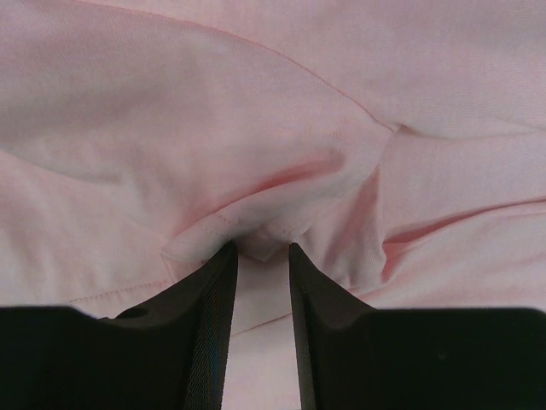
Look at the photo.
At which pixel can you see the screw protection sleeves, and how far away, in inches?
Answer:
screw protection sleeves not found
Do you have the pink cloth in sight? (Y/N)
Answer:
Y
